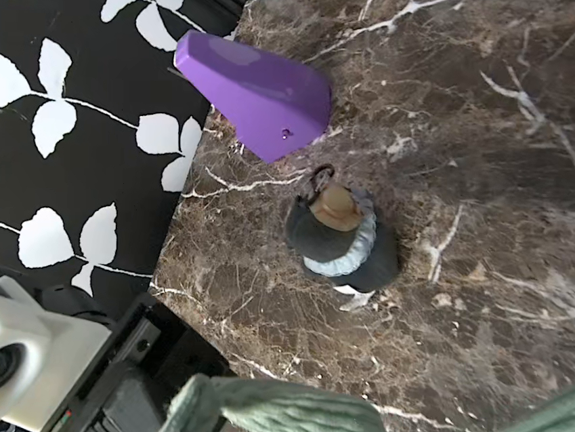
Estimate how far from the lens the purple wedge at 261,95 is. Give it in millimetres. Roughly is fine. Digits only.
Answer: 549
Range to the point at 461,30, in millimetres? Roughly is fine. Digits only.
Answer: 523
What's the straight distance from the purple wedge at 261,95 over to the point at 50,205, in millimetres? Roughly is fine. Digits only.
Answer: 403
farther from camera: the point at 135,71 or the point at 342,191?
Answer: point at 135,71
